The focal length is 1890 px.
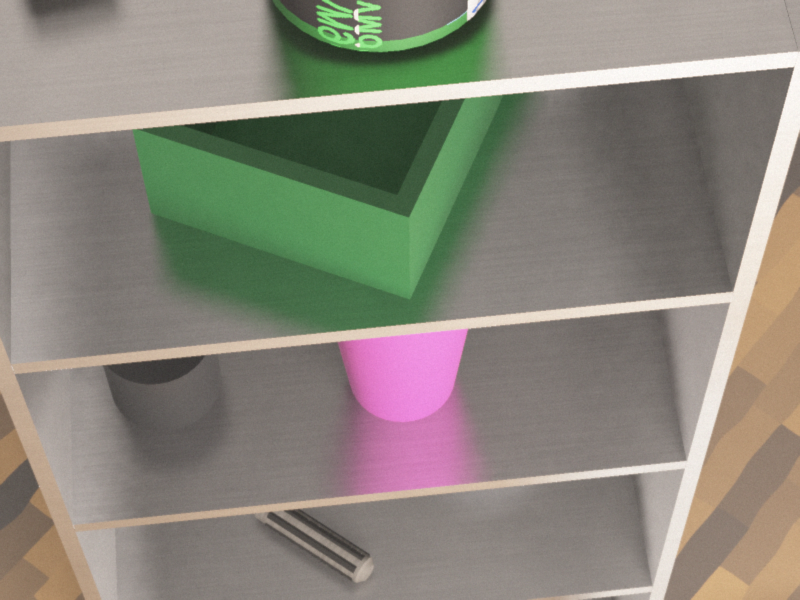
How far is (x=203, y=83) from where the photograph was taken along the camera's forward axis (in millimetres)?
592

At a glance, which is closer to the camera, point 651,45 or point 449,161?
point 651,45

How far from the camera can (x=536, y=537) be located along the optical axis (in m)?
0.988

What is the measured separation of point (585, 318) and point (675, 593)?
1.019 ft

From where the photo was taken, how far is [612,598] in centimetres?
112.1

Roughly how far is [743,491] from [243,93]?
662 mm

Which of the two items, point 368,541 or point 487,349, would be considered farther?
point 368,541

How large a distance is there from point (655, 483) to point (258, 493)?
211 millimetres

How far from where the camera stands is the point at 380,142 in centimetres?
75.6

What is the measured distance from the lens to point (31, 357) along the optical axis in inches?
27.96

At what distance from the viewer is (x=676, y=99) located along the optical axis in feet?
2.523

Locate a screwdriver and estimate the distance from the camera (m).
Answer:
(320, 542), 0.971 m

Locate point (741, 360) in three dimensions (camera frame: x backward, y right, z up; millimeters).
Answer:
(-1217, 220, -39)

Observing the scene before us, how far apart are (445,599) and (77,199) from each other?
332 mm

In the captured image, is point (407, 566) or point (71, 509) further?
point (407, 566)

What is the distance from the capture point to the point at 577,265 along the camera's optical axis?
72.9 cm

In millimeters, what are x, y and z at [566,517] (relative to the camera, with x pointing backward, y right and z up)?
(-994, 88, -115)

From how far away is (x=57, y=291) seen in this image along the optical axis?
725 mm
